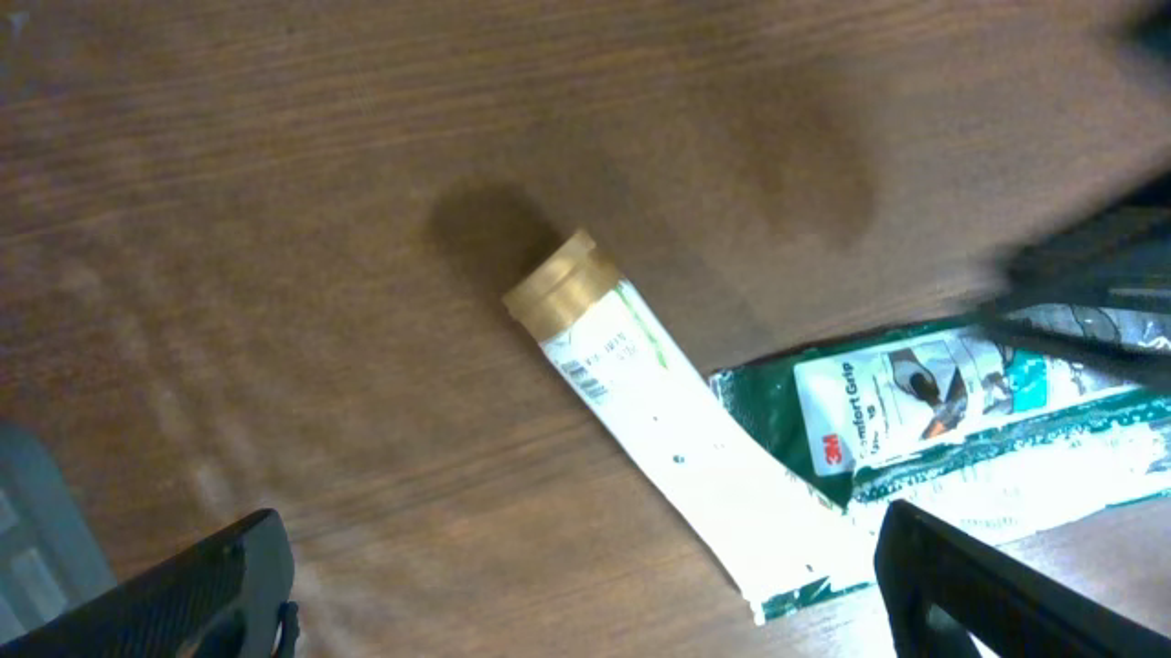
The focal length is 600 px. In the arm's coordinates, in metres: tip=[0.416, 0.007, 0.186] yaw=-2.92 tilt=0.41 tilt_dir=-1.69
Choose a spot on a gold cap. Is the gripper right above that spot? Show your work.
Gold cap: pixel (575, 276)
Where the gripper would land: (529, 370)
Error right in the image ≈ 0.016 m
Error up in the image ≈ 0.045 m
Image right, in the arm's axes = (cos(yaw), sin(yaw)) = (cos(-2.92), sin(-2.92)) = (-0.976, -0.220)
Image up, in the arm's axes = (-sin(yaw), cos(yaw)) = (0.220, -0.976)
Move = error right · image right + error up · image up = 0.016 · (-0.976, -0.220) + 0.045 · (0.220, -0.976) = (-0.006, -0.047) m
New position = tip + move = (0.416, 0.007) + (-0.006, -0.047) = (0.410, -0.040) m
Distance to move = √((-0.006)² + (-0.047)²) = 0.047 m
Lined up (within 0.02 m)? 0.047 ≥ 0.02, so no
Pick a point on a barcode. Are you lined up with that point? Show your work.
Barcode: pixel (588, 384)
Where the gripper would land: (529, 370)
Error right in the image ≈ 0.023 m
Error up in the image ≈ -0.001 m
Image right, in the arm's axes = (cos(yaw), sin(yaw)) = (cos(-2.92), sin(-2.92)) = (-0.976, -0.220)
Image up, in the arm's axes = (-sin(yaw), cos(yaw)) = (0.220, -0.976)
Move = error right · image right + error up · image up = 0.023 · (-0.976, -0.220) + (-0.001) · (0.220, -0.976) = (-0.023, -0.004) m
New position = tip + move = (0.416, 0.007) + (-0.023, -0.004) = (0.393, 0.003) m
Distance to move = √((-0.023)² + (-0.004)²) = 0.023 m
Lined up (within 0.02 m)? 0.023 ≥ 0.02, so no
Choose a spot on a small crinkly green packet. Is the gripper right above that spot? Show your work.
Small crinkly green packet: pixel (941, 419)
Where the gripper would land: (529, 370)
Error right in the image ≈ 0.219 m
Error up in the image ≈ -0.029 m
Image right, in the arm's axes = (cos(yaw), sin(yaw)) = (cos(-2.92), sin(-2.92)) = (-0.976, -0.220)
Image up, in the arm's axes = (-sin(yaw), cos(yaw)) = (0.220, -0.976)
Move = error right · image right + error up · image up = 0.219 · (-0.976, -0.220) + (-0.029) · (0.220, -0.976) = (-0.220, -0.020) m
New position = tip + move = (0.416, 0.007) + (-0.220, -0.020) = (0.196, -0.013) m
Distance to move = √((-0.220)² + (-0.020)²) = 0.221 m
Lined up (within 0.02 m)? 0.221 ≥ 0.02, so no
